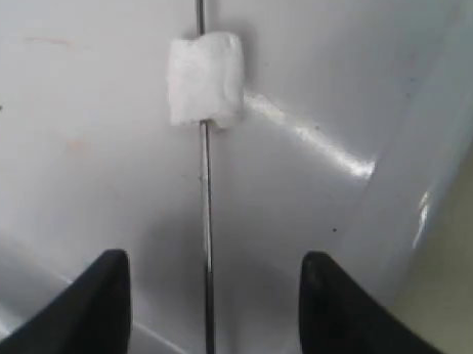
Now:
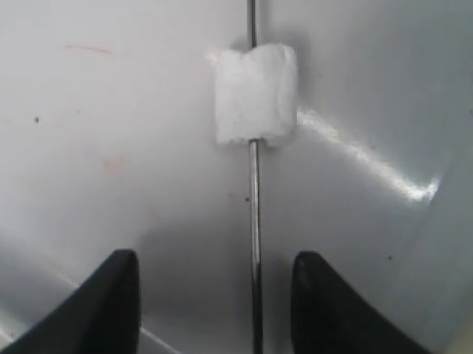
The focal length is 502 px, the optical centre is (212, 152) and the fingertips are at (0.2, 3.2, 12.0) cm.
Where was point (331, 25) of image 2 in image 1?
[275, 16]
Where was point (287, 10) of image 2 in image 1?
[233, 3]
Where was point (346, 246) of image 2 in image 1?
[295, 219]
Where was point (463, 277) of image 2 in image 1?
[398, 247]
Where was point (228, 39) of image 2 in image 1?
[178, 31]
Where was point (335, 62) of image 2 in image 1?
[280, 51]
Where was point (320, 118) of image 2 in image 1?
[268, 102]
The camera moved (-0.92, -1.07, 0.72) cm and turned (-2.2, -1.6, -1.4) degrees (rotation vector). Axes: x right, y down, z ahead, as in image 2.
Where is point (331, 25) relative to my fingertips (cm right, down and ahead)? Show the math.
In image 1: (275, 16)
Lens distortion: small
Without the rotation = (275, 16) rotated by (2.2, 1.6, 1.4) degrees = (294, -4)
Parallax in x = 294 - 331 = -37 px
Pixels from centre = 294 - 212 = 82 px
Depth = (focal length * move right - pixels from centre * move ahead) / parallax = (502 * (-0.92) - 82 * 0.72) / (-37) = (-461.84 - 59.04) / (-37) = -520.88 / (-37) = 14.1 cm
Right of the camera = (x - centre x) * depth / focal length = (331 - 212) * 14.1 / 502 = 3.3 cm
Down from the camera = (y - centre y) * depth / focal length = (25 - 152) * 14.1 / 502 = -3.6 cm
Offset = (right, down, depth) - fingertips = (3.3, -3.6, 14.1) - (0.2, 3.2, 12.0) = (3.1, -6.8, 2.1) cm
Is that point where the fingertips would close? no
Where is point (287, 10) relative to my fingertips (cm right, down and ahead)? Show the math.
In image 1: (233, 3)
Lens distortion: small
Without the rotation = (233, 3) rotated by (2.2, 1.6, 1.4) degrees = (251, -18)
Parallax in x = 251 - 287 = -36 px
Pixels from centre = 251 - 212 = 39 px
Depth = (focal length * move right - pixels from centre * move ahead) / parallax = (502 * (-0.92) - 39 * 0.72) / (-36) = (-461.84 - 28.08) / (-36) = -489.92 / (-36) = 13.6 cm
Right of the camera = (x - centre x) * depth / focal length = (287 - 212) * 13.6 / 502 = 2.0 cm
Down from the camera = (y - centre y) * depth / focal length = (10 - 152) * 13.6 / 502 = -3.8 cm
Offset = (right, down, depth) - fingertips = (2.0, -3.8, 13.6) - (0.2, 3.2, 12.0) = (1.8, -7.0, 1.6) cm
Is that point where the fingertips would close? no
